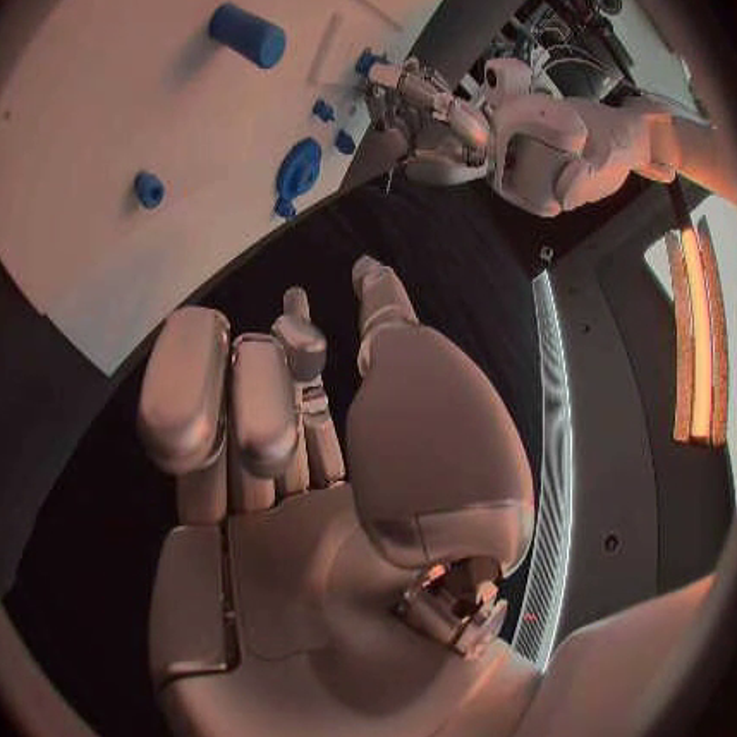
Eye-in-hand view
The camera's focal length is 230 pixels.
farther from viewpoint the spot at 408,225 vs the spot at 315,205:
the spot at 408,225
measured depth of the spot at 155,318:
152 mm
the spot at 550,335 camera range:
1761 mm
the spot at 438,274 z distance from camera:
1104 mm
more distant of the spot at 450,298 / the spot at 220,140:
the spot at 450,298
